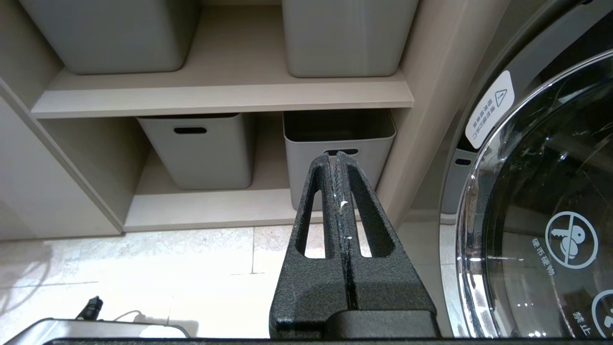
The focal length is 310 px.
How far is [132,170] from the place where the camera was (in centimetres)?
89.3

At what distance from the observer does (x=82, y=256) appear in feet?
2.754

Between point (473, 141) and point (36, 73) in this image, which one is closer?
point (473, 141)

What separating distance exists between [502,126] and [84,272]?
0.991 metres

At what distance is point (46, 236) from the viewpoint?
84.5 centimetres

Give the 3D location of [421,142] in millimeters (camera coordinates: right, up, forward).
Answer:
(225, 61, 612)

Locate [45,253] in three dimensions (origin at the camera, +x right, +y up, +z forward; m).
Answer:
(-0.725, -0.225, 0.845)

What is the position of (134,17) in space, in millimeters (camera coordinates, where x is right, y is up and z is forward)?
(-308, 277, 544)

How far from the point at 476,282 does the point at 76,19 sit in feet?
2.571

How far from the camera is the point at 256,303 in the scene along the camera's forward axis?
0.799m

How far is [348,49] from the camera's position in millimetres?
583

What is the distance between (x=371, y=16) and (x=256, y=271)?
2.220ft

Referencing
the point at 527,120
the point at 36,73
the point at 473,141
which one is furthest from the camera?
the point at 36,73

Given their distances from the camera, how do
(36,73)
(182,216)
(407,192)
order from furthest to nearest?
(182,216) → (407,192) → (36,73)

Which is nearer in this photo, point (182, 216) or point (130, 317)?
point (130, 317)

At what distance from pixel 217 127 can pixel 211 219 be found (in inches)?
11.51

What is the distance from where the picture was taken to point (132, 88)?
1.981 feet

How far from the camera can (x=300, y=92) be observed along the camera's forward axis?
1.996ft

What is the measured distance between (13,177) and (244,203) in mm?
520

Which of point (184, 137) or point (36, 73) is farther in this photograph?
point (184, 137)

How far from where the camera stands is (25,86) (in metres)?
0.543

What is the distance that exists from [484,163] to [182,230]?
79.9cm

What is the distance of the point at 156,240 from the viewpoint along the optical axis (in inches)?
34.38
